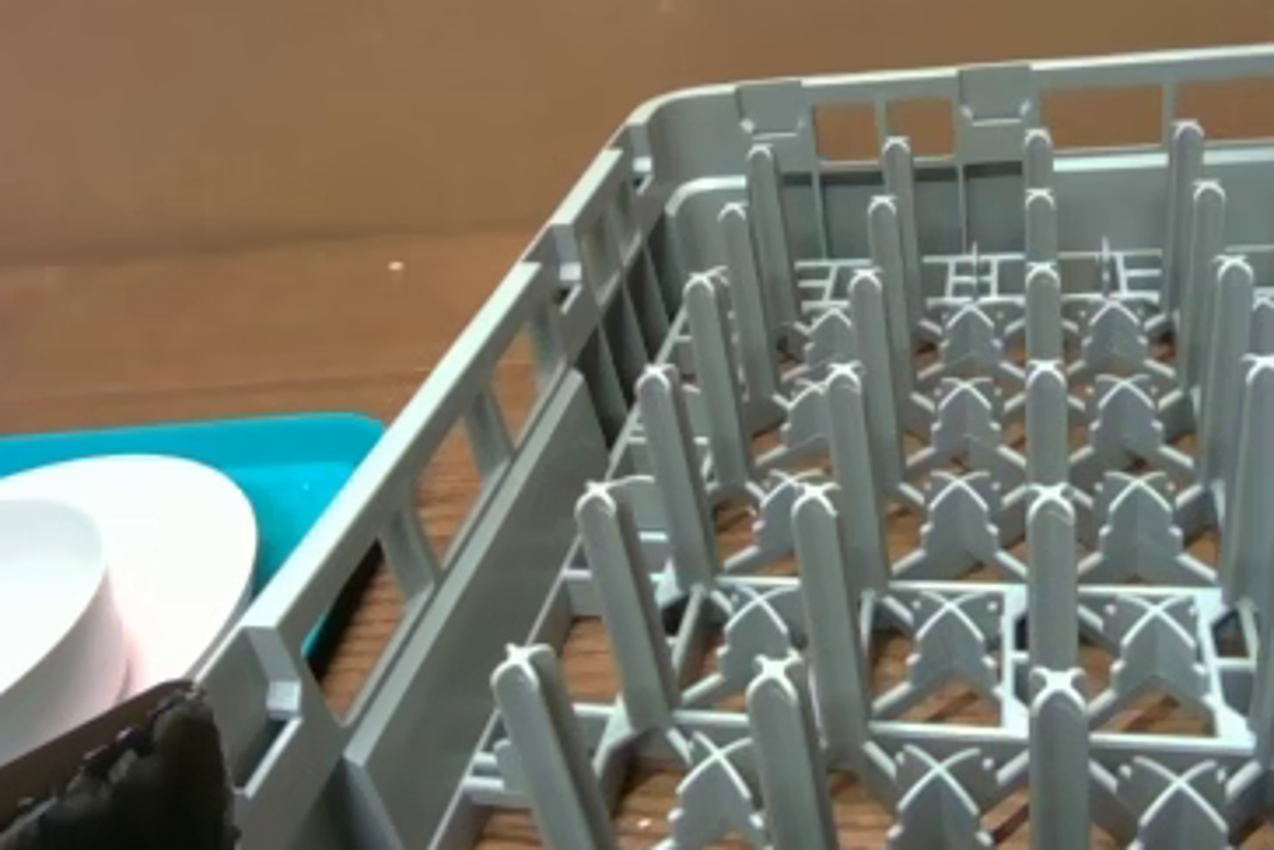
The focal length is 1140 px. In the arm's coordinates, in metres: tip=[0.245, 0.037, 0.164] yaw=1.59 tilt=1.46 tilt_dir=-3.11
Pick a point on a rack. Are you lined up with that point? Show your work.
Rack: at (1125, 512)
Going straight down, the gripper lands: below the image
Offset right in the image ≈ 0.085 m
Offset up in the image ≈ 0.193 m
Image right, in the arm's axes = (cos(yaw), sin(yaw)) = (cos(1.59), sin(1.59)) = (-0.019, 1.000)
Image up, in the arm's axes = (-sin(yaw), cos(yaw)) = (-1.000, -0.019)
Move = offset right * image right + offset up * image up = 0.085 * (-0.019, 1.000) + 0.193 * (-1.000, -0.019) = (-0.195, 0.081) m
New position = tip + move = (0.245, 0.037) + (-0.195, 0.081) = (0.050, 0.118) m
Distance to move = sqrt((-0.195)^2 + 0.081^2) = 0.211 m
Lined up (within 0.02 m)? 0.211 >= 0.02, so no
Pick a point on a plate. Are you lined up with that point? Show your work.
Plate: at (211, 529)
Going straight down, the gripper lands: below the image
Offset right in the image ≈ -0.219 m
Offset up in the image ≈ 0.241 m
Image right, in the arm's axes = (cos(yaw), sin(yaw)) = (cos(1.59), sin(1.59)) = (-0.019, 1.000)
Image up, in the arm's axes = (-sin(yaw), cos(yaw)) = (-1.000, -0.019)
Move = offset right * image right + offset up * image up = -0.219 * (-0.019, 1.000) + 0.241 * (-1.000, -0.019) = (-0.237, -0.224) m
New position = tip + move = (0.245, 0.037) + (-0.237, -0.224) = (0.008, -0.187) m
Distance to move = sqrt((-0.237)^2 + (-0.224)^2) = 0.326 m
Lined up (within 0.02 m)? 0.326 >= 0.02, so no
